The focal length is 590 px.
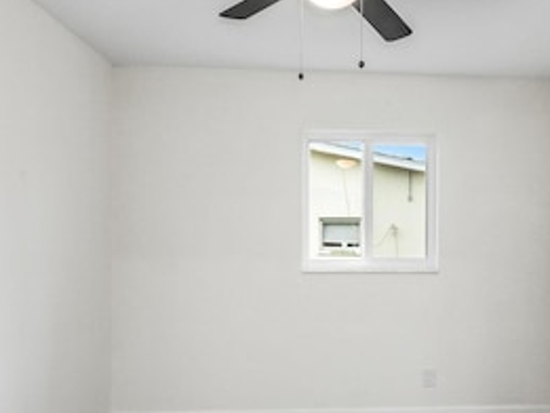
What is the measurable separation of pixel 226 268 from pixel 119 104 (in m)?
1.25

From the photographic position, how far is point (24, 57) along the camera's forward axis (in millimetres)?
3124

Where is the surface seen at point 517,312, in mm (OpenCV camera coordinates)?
(1636, 720, 3681)

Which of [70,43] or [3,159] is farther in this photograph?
[70,43]

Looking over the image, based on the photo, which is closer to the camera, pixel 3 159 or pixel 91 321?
pixel 3 159

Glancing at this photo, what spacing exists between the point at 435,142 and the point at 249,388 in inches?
80.6

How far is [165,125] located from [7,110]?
120 cm

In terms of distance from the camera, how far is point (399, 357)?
12.4 ft

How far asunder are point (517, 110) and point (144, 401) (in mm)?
3117

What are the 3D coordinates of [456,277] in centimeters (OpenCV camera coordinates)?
(123, 48, 377)

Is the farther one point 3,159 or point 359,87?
point 359,87

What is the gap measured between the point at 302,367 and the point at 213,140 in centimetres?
160

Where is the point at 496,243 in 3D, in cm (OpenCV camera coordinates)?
(150, 25, 375)

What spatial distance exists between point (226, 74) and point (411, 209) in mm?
1518

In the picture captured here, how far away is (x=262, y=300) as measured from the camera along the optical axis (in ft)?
12.9

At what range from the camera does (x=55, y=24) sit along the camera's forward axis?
3.42 m

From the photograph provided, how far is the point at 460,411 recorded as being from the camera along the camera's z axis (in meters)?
3.65

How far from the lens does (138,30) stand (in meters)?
3.46

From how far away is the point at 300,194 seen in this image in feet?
12.9

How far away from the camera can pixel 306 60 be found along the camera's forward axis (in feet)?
12.2

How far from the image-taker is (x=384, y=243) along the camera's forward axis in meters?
4.04
